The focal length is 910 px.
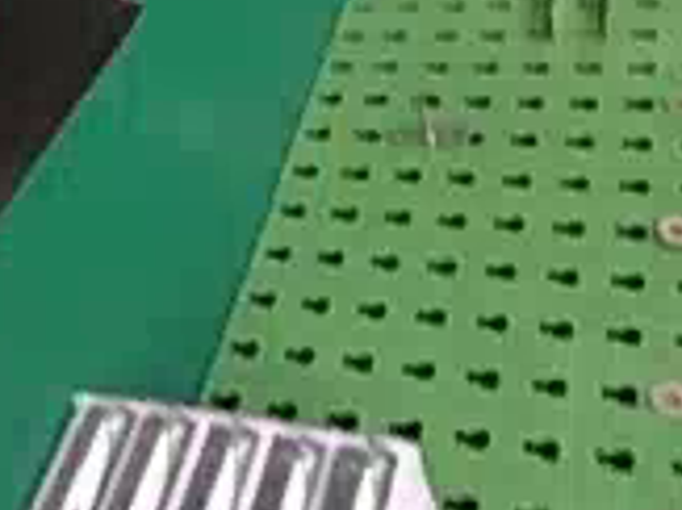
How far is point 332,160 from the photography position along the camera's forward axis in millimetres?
873

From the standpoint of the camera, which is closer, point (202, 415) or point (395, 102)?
point (202, 415)

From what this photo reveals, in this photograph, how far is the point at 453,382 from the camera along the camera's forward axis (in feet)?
2.314

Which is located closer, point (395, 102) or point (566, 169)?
point (566, 169)

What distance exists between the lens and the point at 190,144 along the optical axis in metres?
0.694

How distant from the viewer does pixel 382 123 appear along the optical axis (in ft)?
2.920

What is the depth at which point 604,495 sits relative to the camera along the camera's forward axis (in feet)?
2.073

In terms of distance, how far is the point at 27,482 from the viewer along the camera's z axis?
539 millimetres

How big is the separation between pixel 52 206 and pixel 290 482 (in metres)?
0.213

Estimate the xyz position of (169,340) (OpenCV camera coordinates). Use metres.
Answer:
(-0.131, 0.064, 0.692)

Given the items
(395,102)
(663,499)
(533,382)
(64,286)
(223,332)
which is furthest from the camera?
(395,102)

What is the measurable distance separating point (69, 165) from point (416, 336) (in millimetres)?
319

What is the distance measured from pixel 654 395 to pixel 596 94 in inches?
12.35

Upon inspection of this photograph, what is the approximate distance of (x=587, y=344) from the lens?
2.299 ft

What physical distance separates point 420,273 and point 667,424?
0.739 ft

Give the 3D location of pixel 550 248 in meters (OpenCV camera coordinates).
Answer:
(0.172, -0.006, 0.760)

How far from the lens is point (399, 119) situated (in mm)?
888

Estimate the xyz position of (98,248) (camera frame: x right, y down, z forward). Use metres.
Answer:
(-0.159, -0.005, 0.586)

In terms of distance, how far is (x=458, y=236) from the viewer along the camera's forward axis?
78.8 centimetres

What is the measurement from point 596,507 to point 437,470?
0.110m

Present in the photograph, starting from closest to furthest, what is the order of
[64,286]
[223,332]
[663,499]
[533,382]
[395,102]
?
[64,286], [663,499], [533,382], [223,332], [395,102]

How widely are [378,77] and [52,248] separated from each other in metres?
0.480
